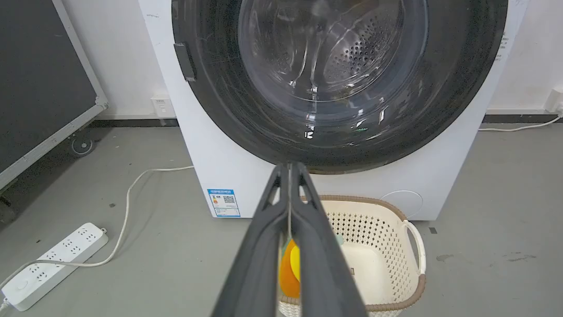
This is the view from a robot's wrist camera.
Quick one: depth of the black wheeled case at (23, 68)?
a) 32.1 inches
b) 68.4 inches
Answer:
a)
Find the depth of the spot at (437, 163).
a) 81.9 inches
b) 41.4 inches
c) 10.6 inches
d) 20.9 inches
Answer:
d)
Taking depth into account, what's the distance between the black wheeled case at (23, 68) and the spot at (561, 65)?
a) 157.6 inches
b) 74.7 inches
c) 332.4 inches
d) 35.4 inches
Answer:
b)
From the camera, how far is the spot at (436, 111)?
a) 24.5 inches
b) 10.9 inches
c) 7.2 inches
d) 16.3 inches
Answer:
d)
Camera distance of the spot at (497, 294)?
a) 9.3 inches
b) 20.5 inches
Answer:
b)
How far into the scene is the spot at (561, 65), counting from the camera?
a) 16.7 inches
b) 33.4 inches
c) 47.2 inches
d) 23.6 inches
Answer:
b)
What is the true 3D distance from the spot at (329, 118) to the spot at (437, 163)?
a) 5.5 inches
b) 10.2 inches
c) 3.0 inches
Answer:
b)
